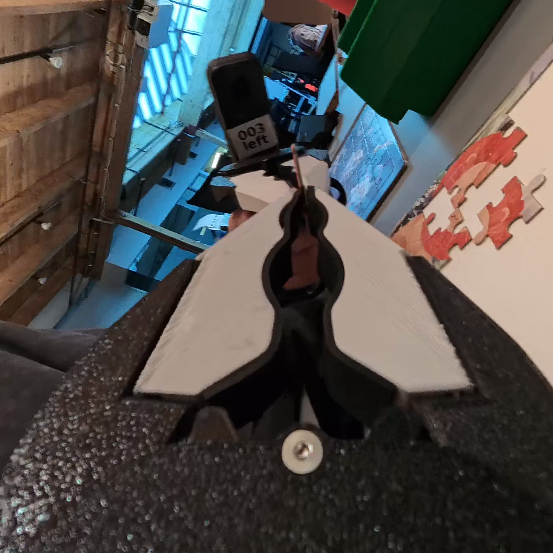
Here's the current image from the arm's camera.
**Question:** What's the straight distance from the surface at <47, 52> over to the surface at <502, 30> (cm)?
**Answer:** Approx. 507.0 centimetres

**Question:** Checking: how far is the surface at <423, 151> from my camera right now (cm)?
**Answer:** Approx. 31.0 centimetres

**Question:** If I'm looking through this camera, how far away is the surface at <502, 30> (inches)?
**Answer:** Approx. 9.7 inches

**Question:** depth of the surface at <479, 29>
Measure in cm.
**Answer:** Approx. 25.8 centimetres

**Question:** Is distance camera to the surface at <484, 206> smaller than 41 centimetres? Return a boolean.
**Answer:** True

